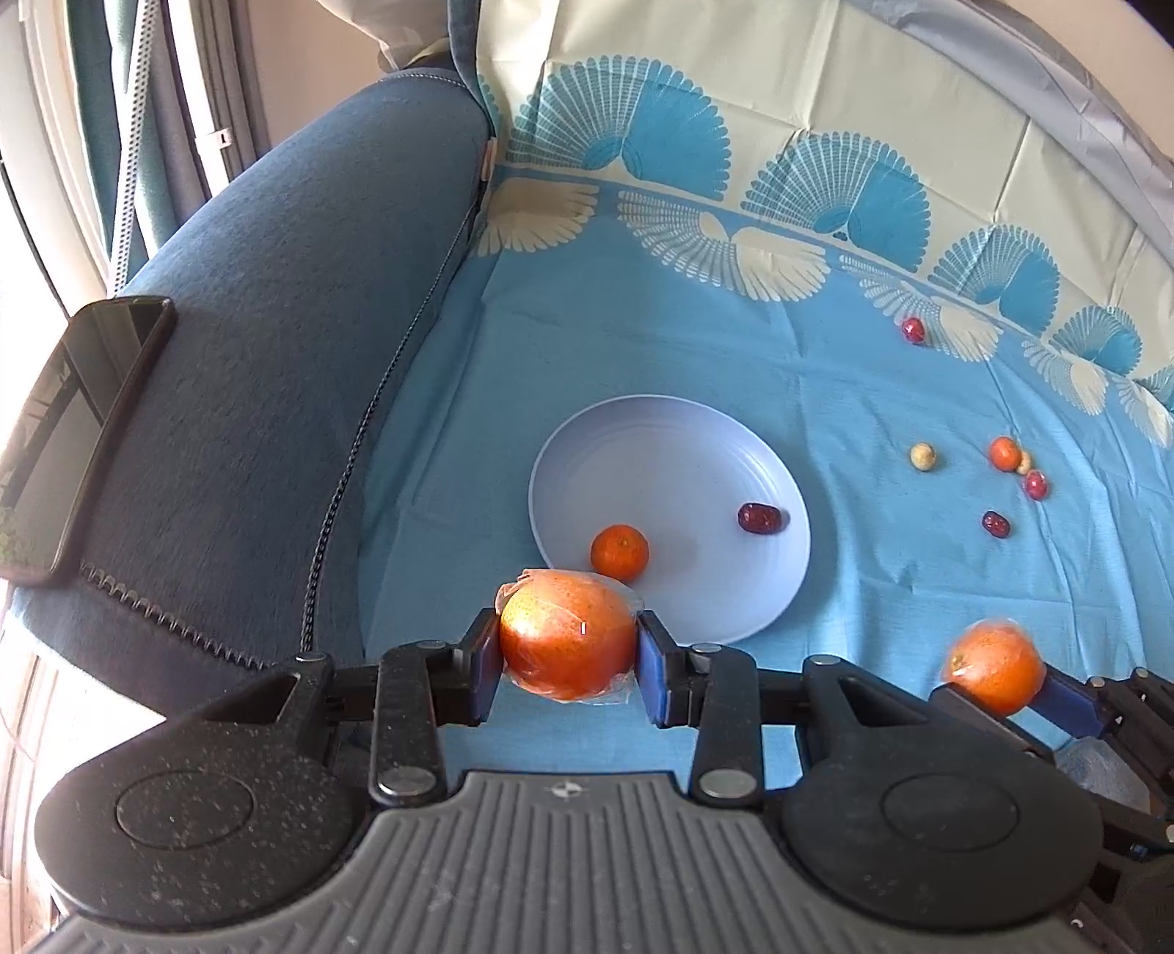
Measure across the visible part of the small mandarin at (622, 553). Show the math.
True span: about 3.7 cm
Opposite edges: (593, 539), (646, 566)
Apparent span = sqrt((646 - 593)^2 + (566 - 539)^2) = 59 px
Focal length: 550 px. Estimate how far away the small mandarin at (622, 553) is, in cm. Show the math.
Distance = focal length * true span / apparent span = 550 * 3.7 / 59 = 34.5 cm
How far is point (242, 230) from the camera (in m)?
0.275
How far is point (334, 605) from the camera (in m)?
0.285
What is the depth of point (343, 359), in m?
0.313
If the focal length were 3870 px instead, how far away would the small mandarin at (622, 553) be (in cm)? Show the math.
Distance = focal length * true span / apparent span = 3870 * 3.7 / 59 = 242.7 cm
